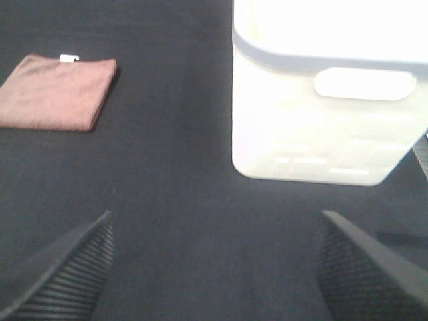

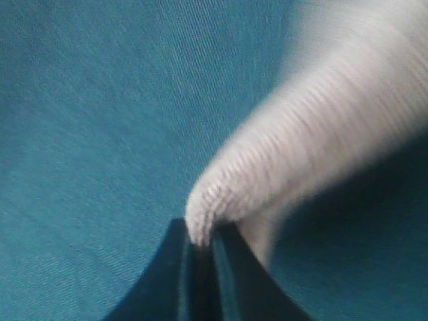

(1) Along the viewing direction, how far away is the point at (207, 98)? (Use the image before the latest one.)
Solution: around 0.583 m
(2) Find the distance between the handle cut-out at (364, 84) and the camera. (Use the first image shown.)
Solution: around 0.320 m
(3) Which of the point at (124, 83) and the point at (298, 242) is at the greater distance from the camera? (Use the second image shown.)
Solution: the point at (124, 83)
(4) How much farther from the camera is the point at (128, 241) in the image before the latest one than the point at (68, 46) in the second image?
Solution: 0.057 m
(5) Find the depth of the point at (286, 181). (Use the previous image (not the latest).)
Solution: around 0.474 m
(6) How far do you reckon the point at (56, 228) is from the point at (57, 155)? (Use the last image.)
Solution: around 0.054 m
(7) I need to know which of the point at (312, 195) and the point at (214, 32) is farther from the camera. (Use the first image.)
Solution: the point at (214, 32)
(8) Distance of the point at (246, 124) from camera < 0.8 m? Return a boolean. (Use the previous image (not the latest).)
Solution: true
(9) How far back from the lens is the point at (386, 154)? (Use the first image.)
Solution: around 0.411 m
